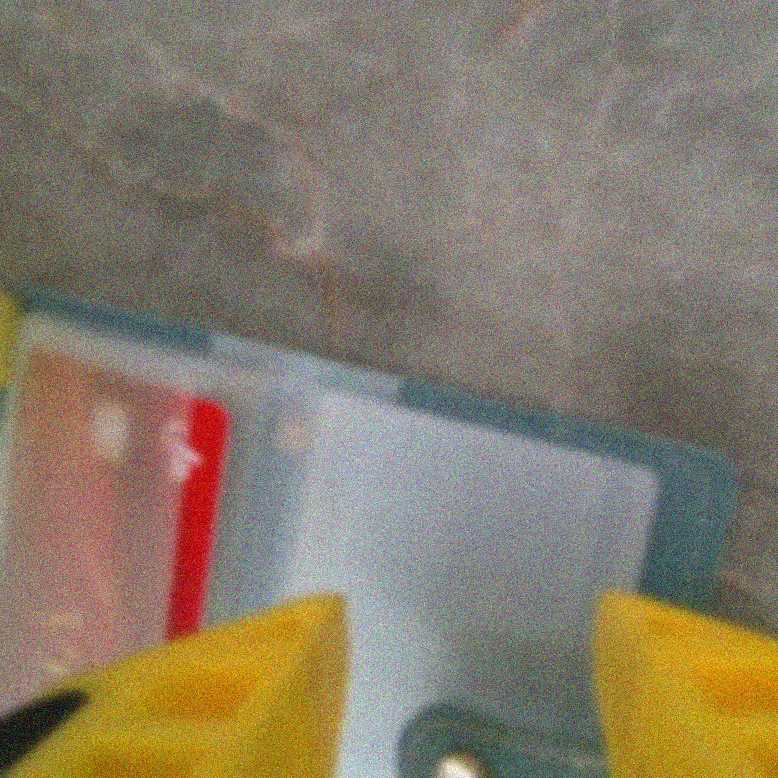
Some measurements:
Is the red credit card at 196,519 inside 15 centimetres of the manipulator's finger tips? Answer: yes
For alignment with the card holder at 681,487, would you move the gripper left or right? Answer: My answer: right.
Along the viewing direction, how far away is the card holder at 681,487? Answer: 10.4 centimetres or so.
